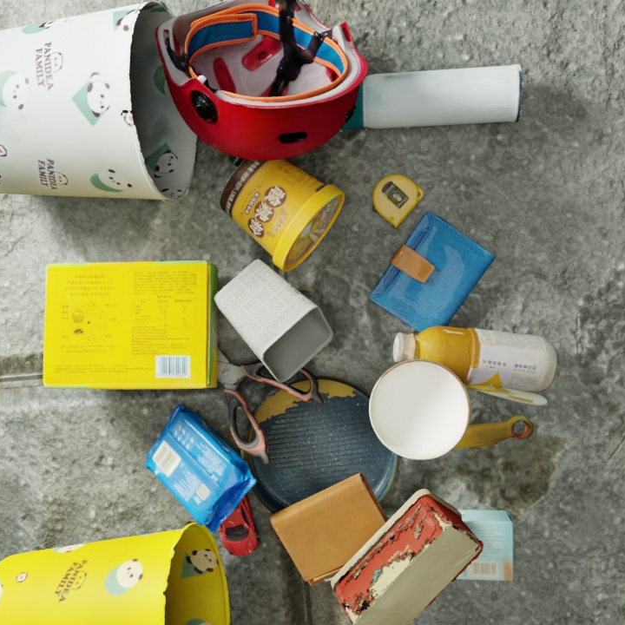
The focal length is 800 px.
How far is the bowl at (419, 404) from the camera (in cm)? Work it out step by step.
Opposite edges: (368, 410), (470, 410)
True size ≈ 11.8 cm
Size in pixels = 470 - 368 = 102 px
Distance from the camera = focal length · true size / size in pixels = 800 · 11.8 / 102 = 92.5 cm
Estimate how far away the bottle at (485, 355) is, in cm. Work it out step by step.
Opposite edges: (393, 346), (557, 367)
True size ≈ 19.9 cm
Size in pixels = √((557 - 393)² + (367 - 346)²) = 165 px
Distance from the camera = focal length · true size / size in pixels = 800 · 19.9 / 165 = 96.5 cm
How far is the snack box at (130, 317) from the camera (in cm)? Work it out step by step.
Opposite edges: (44, 325), (216, 325)
True size ≈ 21.5 cm
Size in pixels = 216 - 44 = 172 px
Distance from the camera = focal length · true size / size in pixels = 800 · 21.5 / 172 = 100.0 cm
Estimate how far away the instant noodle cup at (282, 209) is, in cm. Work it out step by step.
Opposite edges: (232, 174), (323, 238)
True size ≈ 13.5 cm
Size in pixels = √((323 - 232)² + (238 - 174)²) = 111 px
Distance from the camera = focal length · true size / size in pixels = 800 · 13.5 / 111 = 97.3 cm
